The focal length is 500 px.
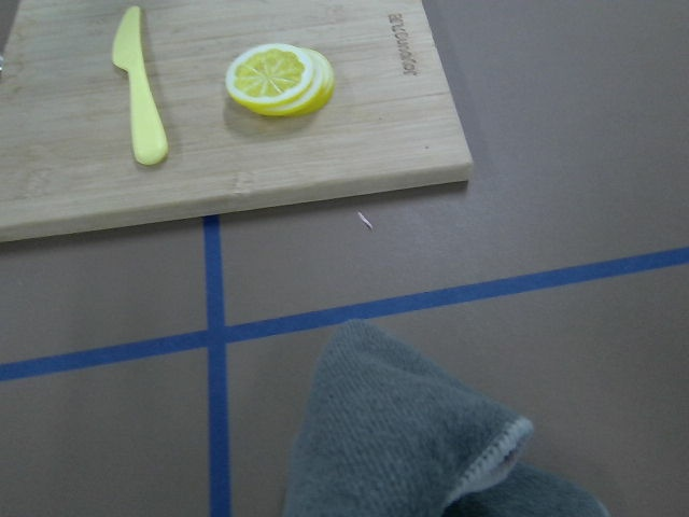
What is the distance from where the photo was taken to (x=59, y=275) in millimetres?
301

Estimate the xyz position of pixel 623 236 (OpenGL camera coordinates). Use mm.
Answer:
(165, 12, -295)

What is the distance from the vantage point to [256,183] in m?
0.31

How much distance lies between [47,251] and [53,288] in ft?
0.09

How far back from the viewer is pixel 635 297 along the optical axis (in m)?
0.28

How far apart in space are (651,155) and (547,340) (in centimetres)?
15.4

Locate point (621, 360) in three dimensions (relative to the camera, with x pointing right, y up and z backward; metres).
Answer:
(0.144, -0.054, -0.259)

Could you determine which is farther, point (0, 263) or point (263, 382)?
point (0, 263)

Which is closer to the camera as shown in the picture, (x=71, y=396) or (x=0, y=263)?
(x=71, y=396)

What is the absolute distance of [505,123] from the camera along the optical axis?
0.34 metres

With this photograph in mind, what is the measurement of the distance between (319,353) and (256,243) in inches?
3.18

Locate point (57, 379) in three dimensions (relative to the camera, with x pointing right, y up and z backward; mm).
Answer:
(-156, -67, -269)

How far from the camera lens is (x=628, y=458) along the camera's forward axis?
236mm

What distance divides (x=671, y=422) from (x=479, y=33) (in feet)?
0.98

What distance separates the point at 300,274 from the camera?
29.3cm

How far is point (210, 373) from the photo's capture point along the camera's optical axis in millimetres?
267

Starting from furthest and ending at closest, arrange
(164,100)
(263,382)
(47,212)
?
(164,100) > (47,212) > (263,382)

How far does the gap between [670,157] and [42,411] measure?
15.82 inches

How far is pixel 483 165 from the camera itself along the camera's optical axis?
1.067 feet

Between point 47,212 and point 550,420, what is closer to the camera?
point 550,420

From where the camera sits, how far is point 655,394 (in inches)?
9.82

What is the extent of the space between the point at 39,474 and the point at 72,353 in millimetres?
62

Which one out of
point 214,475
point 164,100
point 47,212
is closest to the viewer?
point 214,475
